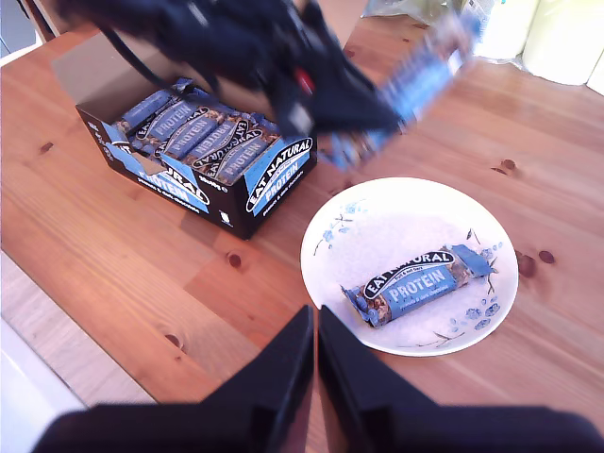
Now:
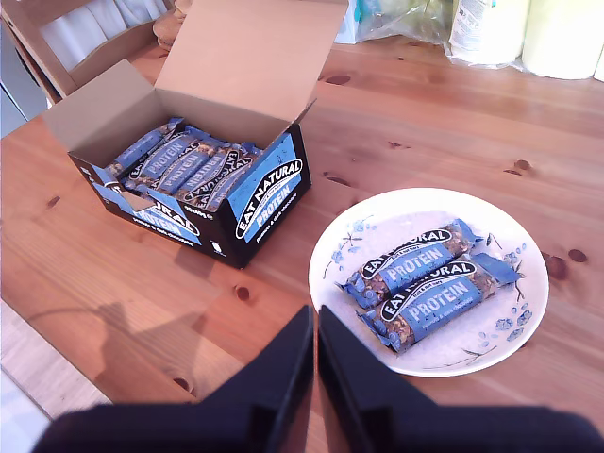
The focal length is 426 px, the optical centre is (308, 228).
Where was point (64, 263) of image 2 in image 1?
[57, 212]
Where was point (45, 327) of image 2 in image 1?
[38, 274]
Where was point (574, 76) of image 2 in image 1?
[568, 82]
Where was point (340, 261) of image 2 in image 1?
[330, 240]
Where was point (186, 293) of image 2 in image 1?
[179, 255]
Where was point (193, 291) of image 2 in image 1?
[187, 253]
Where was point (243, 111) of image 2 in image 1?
hidden
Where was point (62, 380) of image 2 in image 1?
[56, 327]
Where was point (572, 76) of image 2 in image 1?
[566, 82]
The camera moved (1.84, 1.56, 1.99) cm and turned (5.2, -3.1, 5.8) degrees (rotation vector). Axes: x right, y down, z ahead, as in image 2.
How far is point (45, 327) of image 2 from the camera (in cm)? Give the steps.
Match in image 1: (38, 274)
Lens distortion: small
Corrected for the turn = (38, 274) rotated by (-5.2, 3.1, -5.8) degrees = (73, 337)
Disparity in x = 73 - 45 = 28 px
Pixels from centre = 73 - 308 = -235 px
Depth = (focal length * move right - pixels from centre * move ahead) / disparity = (426 * 1.84 - (-235) * 1.99) / 28 = (783.84 - (-467.65)) / 28 = 1251.49 / 28 = 44.7 cm
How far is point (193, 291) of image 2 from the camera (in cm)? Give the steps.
Match in image 1: (187, 253)
Lens distortion: small
Corrected for the turn = (187, 253) rotated by (-5.2, 3.1, -5.8) degrees = (215, 302)
Disparity in x = 215 - 193 = 22 px
Pixels from centre = 215 - 308 = -93 px
Depth = (focal length * move right - pixels from centre * move ahead) / disparity = (426 * 1.84 - (-93) * 1.99) / 22 = (783.84 - (-185.07)) / 22 = 968.91 / 22 = 44.0 cm
